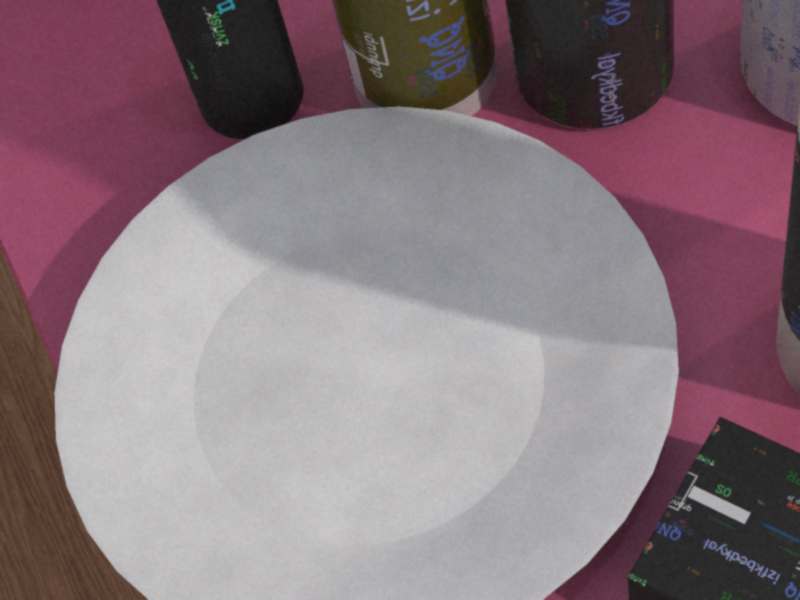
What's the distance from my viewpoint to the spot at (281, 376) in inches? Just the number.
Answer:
28.7
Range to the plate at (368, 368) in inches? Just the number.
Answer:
28.5
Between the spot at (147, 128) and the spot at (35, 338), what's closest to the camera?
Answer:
spot at (147, 128)
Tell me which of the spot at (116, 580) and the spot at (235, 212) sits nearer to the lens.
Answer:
spot at (235, 212)
